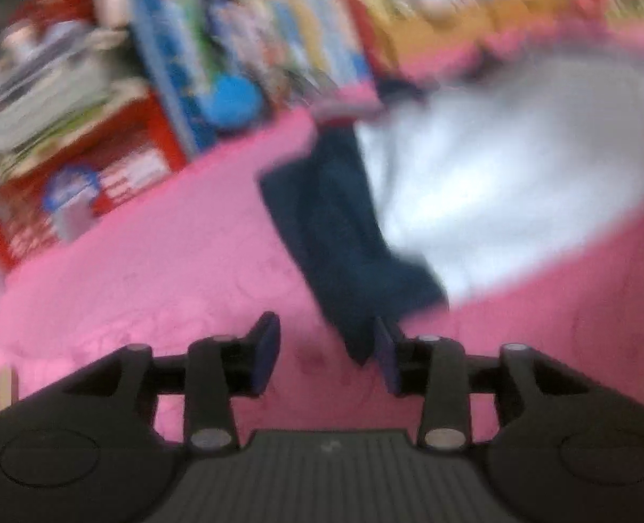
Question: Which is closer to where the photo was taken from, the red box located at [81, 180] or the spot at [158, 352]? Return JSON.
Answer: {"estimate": "spot at [158, 352]"}

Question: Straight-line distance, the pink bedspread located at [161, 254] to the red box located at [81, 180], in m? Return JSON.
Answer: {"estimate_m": 0.259}

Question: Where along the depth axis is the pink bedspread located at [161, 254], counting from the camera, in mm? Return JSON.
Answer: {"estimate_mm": 361}

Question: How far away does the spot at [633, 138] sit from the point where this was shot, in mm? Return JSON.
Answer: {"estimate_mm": 233}

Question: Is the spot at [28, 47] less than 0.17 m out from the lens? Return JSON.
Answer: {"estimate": false}

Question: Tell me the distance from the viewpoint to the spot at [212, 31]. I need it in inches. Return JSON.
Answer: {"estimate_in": 19.6}

